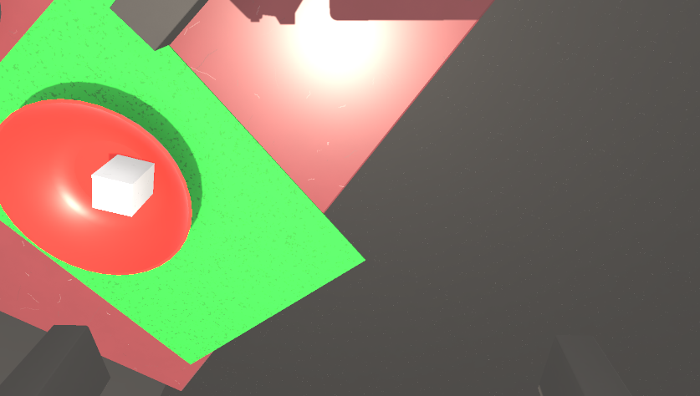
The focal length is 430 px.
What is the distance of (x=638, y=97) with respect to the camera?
1.32 meters

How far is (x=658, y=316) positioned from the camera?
5.713ft

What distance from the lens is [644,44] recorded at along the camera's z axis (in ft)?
4.11

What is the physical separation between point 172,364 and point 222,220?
0.25 metres

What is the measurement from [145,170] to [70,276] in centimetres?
20.4

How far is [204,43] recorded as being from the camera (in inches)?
14.88

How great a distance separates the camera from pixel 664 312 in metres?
1.73

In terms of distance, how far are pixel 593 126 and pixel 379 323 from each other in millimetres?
1082

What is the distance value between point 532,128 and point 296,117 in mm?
1170

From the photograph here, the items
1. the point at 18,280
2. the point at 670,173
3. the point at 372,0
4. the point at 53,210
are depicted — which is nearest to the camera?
the point at 372,0

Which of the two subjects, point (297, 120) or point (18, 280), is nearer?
point (297, 120)

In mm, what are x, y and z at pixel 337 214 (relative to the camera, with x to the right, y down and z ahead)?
(-45, 59, 1554)

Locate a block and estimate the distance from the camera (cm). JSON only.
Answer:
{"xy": [122, 185], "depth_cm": 38.5}

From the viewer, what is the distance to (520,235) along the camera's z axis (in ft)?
5.17

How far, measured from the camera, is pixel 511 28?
4.074 feet

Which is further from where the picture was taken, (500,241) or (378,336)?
(378,336)

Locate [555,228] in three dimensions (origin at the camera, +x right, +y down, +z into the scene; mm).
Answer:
(740, 110, 1557)

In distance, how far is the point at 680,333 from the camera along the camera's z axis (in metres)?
1.78

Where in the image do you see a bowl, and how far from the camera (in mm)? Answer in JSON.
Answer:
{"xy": [59, 187], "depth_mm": 439}
